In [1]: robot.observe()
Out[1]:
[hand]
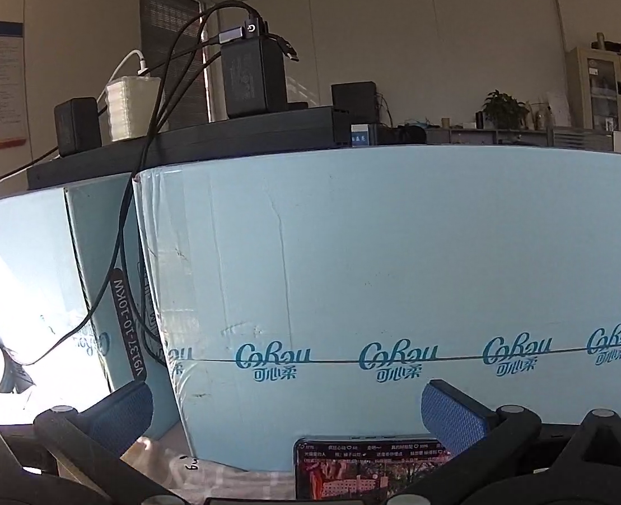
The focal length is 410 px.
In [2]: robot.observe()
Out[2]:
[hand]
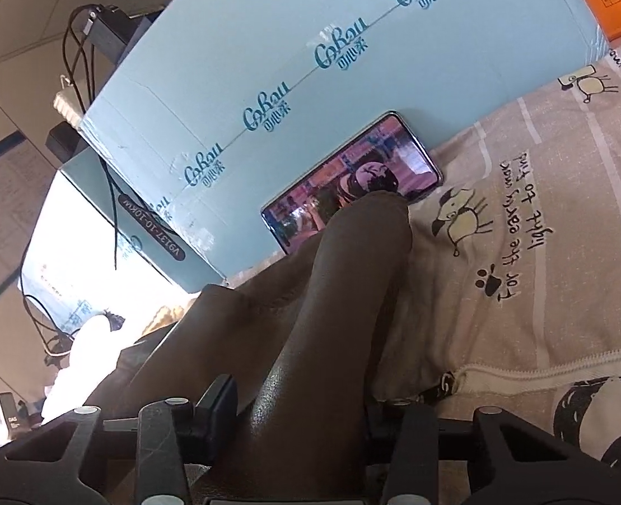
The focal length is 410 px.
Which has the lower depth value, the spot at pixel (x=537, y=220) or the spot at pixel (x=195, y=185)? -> spot at pixel (x=537, y=220)
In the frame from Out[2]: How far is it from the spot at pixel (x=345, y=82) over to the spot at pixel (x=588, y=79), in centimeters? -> 20.7
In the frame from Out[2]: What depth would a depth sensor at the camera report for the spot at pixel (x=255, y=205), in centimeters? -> 41.2
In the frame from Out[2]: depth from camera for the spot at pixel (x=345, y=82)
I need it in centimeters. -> 33.9
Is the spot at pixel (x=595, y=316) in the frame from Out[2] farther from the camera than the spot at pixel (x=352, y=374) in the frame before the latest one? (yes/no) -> No.
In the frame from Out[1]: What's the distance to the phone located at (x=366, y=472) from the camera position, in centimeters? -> 28.8
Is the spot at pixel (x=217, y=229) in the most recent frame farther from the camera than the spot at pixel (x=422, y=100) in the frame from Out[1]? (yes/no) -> No.
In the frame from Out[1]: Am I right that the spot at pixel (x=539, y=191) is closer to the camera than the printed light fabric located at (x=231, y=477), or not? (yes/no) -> Yes.
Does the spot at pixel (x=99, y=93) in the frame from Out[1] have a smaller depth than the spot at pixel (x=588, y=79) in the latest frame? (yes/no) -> No.
